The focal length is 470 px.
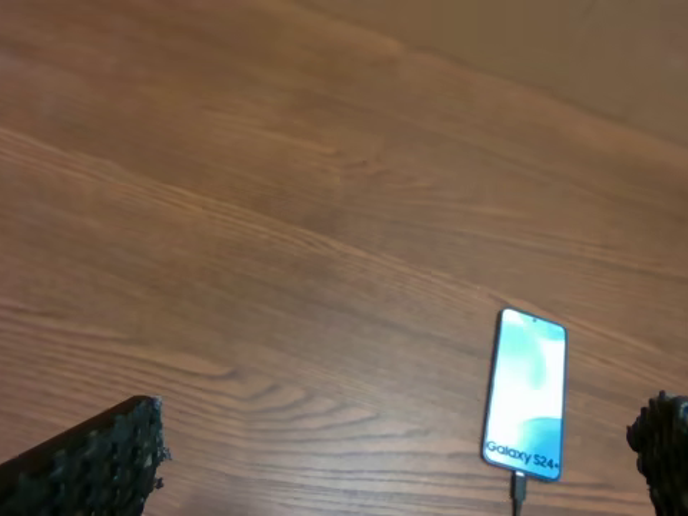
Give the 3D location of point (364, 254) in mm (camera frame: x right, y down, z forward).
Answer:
(23, -4, 498)

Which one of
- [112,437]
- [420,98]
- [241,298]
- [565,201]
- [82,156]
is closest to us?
[112,437]

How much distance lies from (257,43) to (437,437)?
0.54 metres

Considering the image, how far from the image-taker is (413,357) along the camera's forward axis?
44.8cm

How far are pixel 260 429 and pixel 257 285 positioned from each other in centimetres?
13.4

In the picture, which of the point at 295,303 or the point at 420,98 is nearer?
the point at 295,303

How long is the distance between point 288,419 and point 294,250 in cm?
16.9

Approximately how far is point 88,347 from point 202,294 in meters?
0.10

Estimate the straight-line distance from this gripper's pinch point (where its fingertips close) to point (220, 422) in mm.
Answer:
338

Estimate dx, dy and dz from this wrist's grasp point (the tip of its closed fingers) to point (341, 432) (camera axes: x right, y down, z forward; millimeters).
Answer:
(-9, 117, 311)

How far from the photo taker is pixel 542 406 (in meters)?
0.43

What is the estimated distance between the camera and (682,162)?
2.166ft

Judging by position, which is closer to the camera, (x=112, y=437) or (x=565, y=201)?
(x=112, y=437)

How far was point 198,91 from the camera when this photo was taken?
1.895 feet

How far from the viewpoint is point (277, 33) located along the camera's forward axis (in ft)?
2.14

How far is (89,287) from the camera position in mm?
439

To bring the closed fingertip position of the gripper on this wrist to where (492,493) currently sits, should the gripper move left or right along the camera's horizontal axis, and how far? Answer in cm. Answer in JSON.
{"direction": "right", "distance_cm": 12.2}

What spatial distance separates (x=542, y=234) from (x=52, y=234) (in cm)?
52.1

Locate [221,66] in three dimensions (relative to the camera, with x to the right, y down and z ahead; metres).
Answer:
(-0.154, -0.242, 0.604)

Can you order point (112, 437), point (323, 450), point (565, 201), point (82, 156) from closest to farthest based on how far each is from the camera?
1. point (112, 437)
2. point (323, 450)
3. point (82, 156)
4. point (565, 201)

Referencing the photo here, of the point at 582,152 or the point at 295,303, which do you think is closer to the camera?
the point at 295,303

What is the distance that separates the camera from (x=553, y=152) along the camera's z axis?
0.62m

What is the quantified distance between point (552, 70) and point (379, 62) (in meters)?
0.26

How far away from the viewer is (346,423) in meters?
0.41

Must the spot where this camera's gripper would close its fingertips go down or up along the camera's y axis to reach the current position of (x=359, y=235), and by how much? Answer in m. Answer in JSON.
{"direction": "up", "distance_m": 0.058}

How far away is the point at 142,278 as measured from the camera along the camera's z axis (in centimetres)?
45.0

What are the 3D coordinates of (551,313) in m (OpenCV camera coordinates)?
(0.229, 0.061, 0.495)
